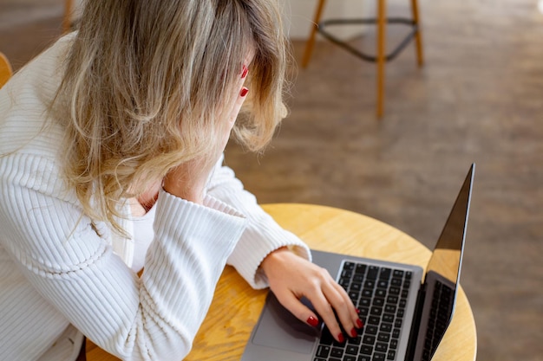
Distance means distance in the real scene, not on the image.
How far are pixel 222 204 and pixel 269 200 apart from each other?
1307mm

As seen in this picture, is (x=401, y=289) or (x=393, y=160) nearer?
(x=401, y=289)

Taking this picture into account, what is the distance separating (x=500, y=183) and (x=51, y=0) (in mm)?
2647

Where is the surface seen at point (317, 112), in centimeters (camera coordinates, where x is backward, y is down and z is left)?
(-286, -27, -18)

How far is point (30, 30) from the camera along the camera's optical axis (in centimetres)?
355

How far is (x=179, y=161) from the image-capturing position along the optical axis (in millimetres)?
892

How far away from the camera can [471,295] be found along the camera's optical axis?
2025 millimetres

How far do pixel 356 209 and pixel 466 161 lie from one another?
481 mm

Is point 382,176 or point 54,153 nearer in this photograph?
point 54,153

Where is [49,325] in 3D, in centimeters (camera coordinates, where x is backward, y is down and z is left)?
(-102, 21, 31)

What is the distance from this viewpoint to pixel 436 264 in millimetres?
1065

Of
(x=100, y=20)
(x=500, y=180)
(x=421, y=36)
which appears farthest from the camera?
(x=421, y=36)

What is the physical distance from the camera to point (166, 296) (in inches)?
38.3

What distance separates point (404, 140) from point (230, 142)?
25.7 inches

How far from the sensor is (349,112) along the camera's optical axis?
2854 millimetres

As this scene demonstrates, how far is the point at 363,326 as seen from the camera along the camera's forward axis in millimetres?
1052

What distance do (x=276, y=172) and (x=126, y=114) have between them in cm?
170

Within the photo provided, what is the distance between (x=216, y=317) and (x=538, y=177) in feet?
5.62

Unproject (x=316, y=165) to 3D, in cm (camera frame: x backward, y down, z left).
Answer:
(-257, -5, -16)

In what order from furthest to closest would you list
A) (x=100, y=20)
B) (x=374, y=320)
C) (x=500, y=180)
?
(x=500, y=180) → (x=374, y=320) → (x=100, y=20)

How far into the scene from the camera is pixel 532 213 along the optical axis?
2.32 meters

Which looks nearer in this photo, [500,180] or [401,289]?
[401,289]

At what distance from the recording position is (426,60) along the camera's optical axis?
3.23 m
